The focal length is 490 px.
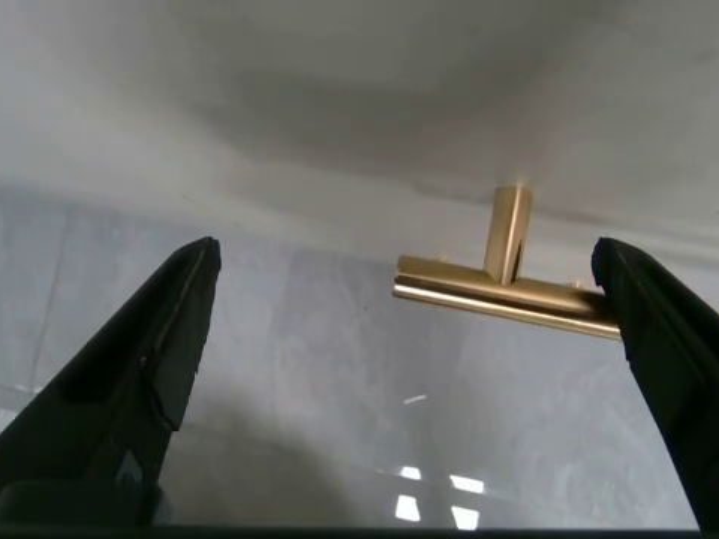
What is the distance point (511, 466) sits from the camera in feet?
1.67

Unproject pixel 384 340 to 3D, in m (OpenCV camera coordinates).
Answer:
(0.027, 0.076, 0.527)

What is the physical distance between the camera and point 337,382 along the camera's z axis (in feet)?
1.74

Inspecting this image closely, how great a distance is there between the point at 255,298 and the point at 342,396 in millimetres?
143

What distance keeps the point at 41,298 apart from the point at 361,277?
1.236 feet

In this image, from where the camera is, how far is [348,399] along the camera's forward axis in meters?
0.53

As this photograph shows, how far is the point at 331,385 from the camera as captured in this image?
1.743 ft

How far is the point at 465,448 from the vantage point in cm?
51.5

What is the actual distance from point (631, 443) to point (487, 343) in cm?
18.0

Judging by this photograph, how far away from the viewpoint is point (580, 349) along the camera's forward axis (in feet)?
1.67

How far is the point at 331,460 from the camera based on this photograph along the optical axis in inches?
20.79

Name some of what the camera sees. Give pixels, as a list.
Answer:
- drawer handle (525, 294)

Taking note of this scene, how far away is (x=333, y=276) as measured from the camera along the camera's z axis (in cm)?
53.6

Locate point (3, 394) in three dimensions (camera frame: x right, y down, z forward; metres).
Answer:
(-0.412, 0.145, 0.576)

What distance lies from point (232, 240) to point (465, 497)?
0.38m
